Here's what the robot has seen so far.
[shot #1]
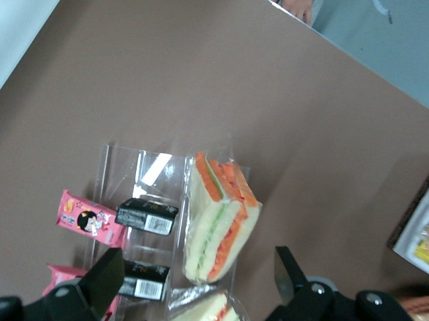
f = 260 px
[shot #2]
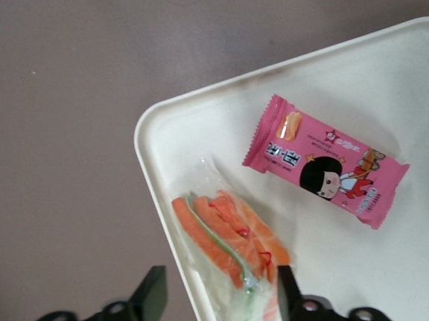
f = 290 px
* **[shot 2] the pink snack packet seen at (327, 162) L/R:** right
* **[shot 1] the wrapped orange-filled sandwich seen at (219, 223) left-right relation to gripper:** right
